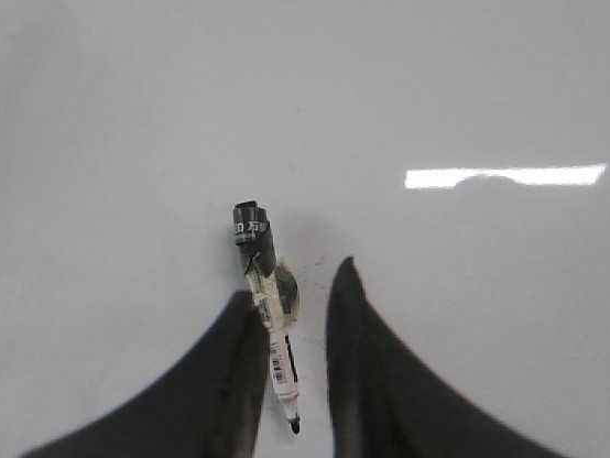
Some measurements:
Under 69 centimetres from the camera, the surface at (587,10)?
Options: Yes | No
Yes
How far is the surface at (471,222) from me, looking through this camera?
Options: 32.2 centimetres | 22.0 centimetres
32.2 centimetres
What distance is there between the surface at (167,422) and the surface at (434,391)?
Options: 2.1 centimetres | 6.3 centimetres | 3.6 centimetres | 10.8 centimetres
3.6 centimetres
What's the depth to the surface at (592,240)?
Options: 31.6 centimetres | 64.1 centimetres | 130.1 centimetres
31.6 centimetres
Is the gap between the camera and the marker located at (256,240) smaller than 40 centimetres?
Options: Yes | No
Yes
